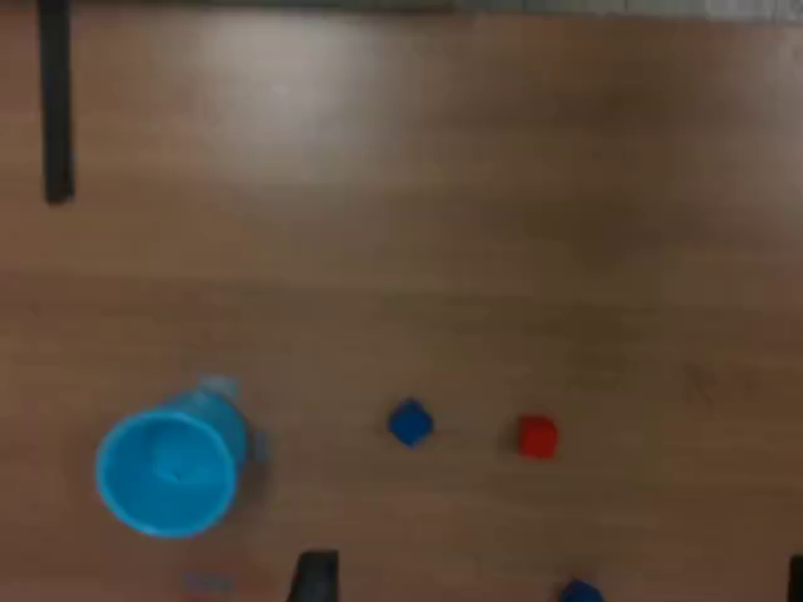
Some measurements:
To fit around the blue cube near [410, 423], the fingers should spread 3.1 centimetres.
